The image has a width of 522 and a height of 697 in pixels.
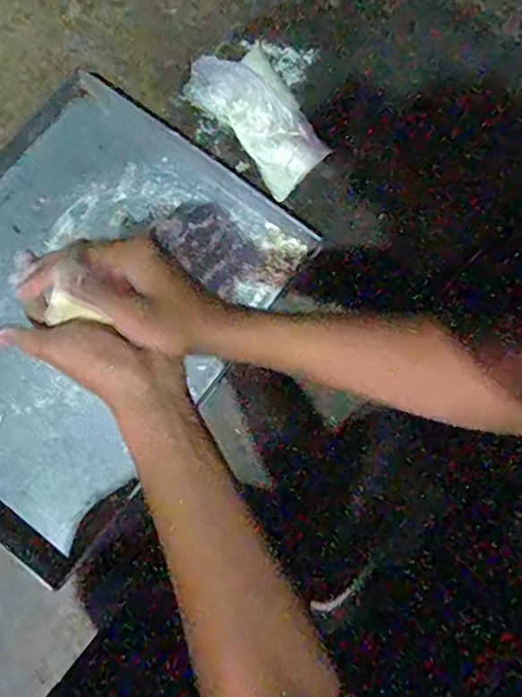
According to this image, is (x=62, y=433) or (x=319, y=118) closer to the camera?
(x=62, y=433)

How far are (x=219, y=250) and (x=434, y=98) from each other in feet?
1.020

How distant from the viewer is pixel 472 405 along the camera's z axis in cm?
40.2

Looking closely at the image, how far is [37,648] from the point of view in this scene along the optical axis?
0.674m

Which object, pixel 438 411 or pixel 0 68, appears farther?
pixel 0 68

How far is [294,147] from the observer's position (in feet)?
2.382

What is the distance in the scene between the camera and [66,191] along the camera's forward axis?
740 mm

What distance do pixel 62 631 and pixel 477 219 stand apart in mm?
639

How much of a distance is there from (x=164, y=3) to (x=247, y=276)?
454mm

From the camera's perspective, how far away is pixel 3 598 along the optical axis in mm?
677

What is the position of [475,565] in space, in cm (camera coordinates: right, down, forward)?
(13.4, 13.5, 39.4)

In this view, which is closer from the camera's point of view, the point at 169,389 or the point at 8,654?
the point at 169,389

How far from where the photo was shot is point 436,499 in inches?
16.10

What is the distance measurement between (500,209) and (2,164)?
0.622 m

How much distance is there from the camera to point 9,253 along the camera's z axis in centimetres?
70.7

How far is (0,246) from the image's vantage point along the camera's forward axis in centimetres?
70.7

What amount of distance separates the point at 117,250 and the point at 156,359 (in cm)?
8.1

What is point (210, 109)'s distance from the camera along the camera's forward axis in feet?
2.456

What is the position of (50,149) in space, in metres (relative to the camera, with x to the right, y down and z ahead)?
(-0.293, -0.278, 0.741)

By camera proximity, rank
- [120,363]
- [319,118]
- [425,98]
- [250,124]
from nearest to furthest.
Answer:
[120,363], [425,98], [250,124], [319,118]

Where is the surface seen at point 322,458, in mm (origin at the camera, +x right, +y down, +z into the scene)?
(42, 76, 417)

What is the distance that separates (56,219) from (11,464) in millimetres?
320

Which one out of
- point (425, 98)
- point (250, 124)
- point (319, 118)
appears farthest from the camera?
point (319, 118)
